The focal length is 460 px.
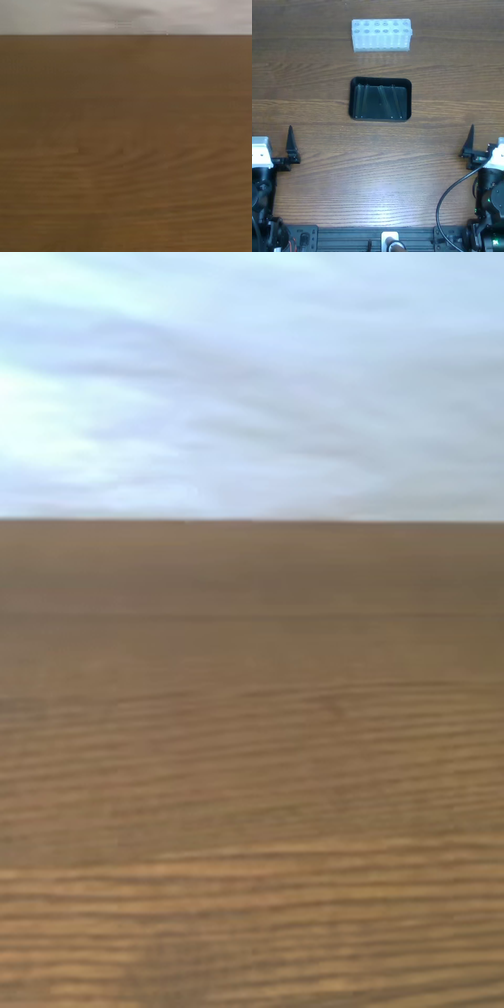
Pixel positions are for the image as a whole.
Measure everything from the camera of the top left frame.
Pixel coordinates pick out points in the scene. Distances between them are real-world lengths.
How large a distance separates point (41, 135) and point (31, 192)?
8.1cm

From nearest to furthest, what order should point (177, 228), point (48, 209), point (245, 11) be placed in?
1. point (177, 228)
2. point (48, 209)
3. point (245, 11)

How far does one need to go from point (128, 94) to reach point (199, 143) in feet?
0.382

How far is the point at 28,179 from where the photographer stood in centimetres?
39.3

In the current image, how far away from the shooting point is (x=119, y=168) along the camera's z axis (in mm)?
398

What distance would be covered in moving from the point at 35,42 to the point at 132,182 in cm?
32.7

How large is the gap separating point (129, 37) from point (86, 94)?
163mm

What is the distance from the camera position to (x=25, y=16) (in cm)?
64.8

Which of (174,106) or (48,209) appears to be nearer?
(48,209)

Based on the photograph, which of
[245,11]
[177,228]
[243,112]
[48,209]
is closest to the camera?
[177,228]

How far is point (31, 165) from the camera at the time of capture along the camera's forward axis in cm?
40.9

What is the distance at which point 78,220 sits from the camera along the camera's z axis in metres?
0.350

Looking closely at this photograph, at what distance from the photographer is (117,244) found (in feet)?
1.080

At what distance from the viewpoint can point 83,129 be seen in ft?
1.479

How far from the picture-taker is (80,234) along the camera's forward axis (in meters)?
0.339

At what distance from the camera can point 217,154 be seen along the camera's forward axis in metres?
0.406

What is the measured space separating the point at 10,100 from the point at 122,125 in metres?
0.137

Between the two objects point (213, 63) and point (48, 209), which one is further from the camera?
point (213, 63)

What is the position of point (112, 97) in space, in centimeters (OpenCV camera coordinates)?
(-1.4, -3.2, 49.7)

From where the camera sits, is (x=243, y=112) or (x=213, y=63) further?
(x=213, y=63)

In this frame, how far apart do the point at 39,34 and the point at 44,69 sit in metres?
0.119

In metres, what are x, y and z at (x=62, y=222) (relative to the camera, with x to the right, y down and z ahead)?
(-0.047, 0.071, 0.351)

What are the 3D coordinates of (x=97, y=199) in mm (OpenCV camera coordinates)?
(-22, 58, 368)
